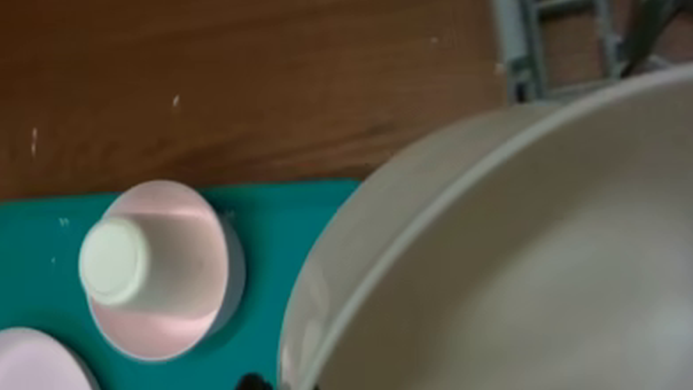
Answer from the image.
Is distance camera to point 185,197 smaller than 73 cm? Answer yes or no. Yes.
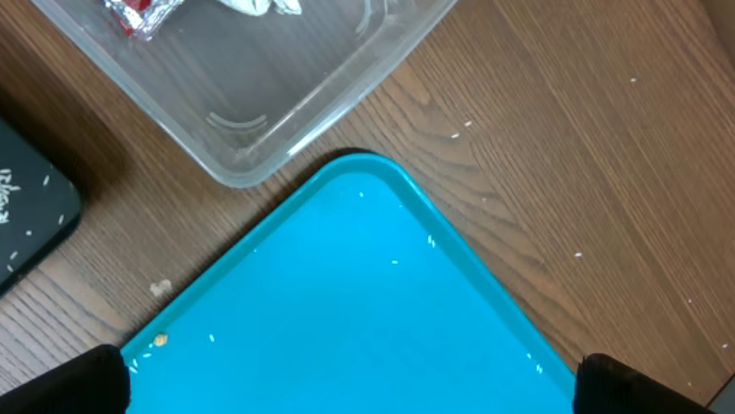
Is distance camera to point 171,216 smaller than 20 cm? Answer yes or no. No.
